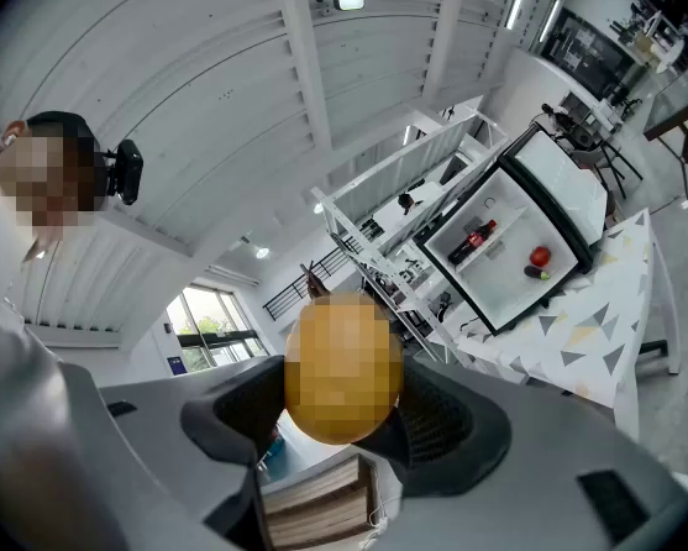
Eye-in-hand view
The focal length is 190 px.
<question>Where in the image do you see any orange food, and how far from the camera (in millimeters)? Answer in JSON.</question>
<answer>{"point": [342, 370], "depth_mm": 98}</answer>
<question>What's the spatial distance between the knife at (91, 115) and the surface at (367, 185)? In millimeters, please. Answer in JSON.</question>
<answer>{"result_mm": null}</answer>
